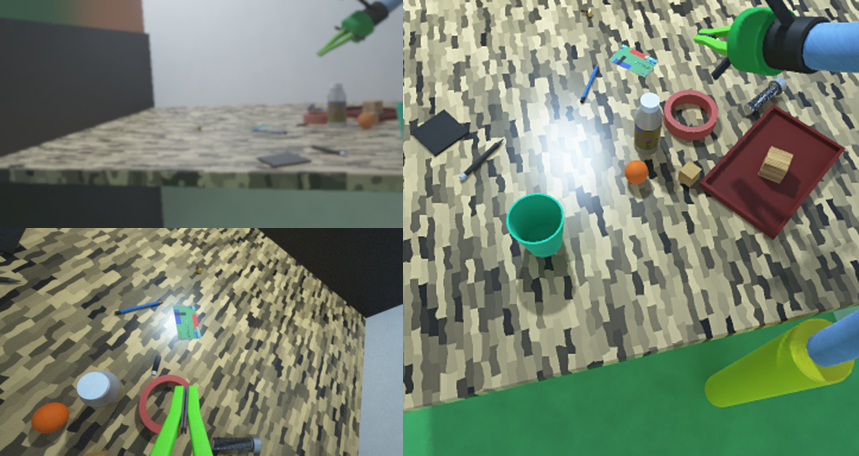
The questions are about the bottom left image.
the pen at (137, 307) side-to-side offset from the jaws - 4.6 inches to the left
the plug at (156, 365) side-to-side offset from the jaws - 2.8 inches to the left
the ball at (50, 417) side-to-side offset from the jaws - 7.4 inches to the left
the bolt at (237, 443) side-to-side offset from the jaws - 3.2 inches to the right
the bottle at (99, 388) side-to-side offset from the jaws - 4.0 inches to the left
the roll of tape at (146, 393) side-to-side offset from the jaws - 3.2 inches to the left
